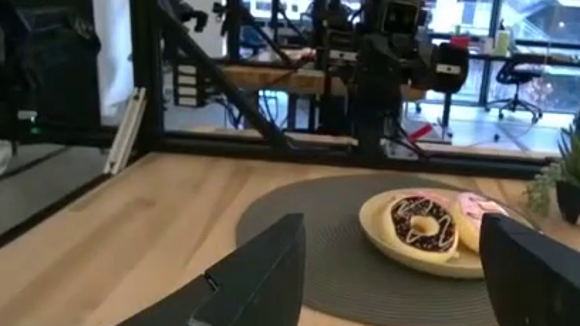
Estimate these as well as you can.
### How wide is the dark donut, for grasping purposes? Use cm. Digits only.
6.4

